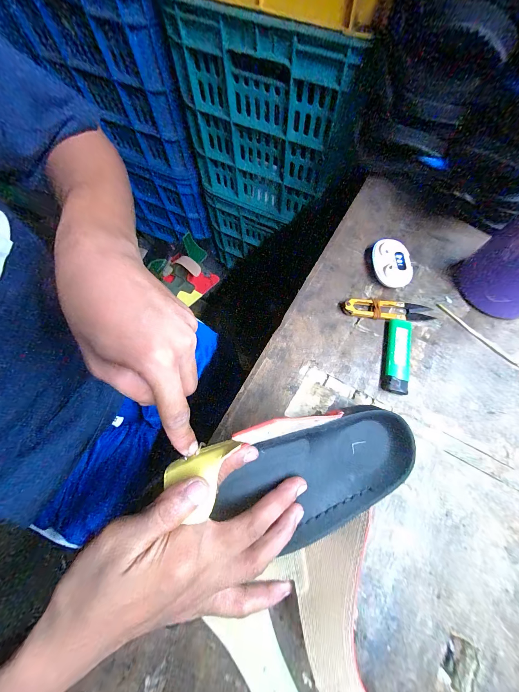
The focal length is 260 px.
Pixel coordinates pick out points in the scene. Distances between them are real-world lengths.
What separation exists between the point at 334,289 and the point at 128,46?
55.2cm

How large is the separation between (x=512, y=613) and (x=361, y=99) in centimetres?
56.5

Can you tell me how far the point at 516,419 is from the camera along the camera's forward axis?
0.256m

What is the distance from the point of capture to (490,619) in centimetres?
20.6

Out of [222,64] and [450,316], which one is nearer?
[450,316]

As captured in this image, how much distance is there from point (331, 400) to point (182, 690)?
0.829ft

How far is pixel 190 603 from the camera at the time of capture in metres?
0.170

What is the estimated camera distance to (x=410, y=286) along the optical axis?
0.304 meters

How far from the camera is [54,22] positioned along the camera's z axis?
0.443 m

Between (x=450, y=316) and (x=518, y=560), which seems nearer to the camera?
(x=518, y=560)

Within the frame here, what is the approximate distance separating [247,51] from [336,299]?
376 mm

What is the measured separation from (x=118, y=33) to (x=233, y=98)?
0.213 meters

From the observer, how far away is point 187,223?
0.785 meters

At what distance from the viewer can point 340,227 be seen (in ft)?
1.100

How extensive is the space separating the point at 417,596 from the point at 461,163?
0.445 m

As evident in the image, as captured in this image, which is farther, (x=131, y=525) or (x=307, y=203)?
(x=307, y=203)

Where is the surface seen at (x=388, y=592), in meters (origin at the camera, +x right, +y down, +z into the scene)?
(0.107, 0.205, 0.213)

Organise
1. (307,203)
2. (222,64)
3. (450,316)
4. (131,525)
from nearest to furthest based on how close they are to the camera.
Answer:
1. (131,525)
2. (450,316)
3. (222,64)
4. (307,203)

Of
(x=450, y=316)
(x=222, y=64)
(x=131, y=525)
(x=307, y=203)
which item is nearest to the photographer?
(x=131, y=525)

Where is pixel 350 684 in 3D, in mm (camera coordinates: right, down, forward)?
(57, 210, 160)

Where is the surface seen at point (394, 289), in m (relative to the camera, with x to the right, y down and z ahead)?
(0.159, -0.066, 0.303)

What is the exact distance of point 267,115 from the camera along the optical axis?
42.6 centimetres

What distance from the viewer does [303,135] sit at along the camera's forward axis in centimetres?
42.5
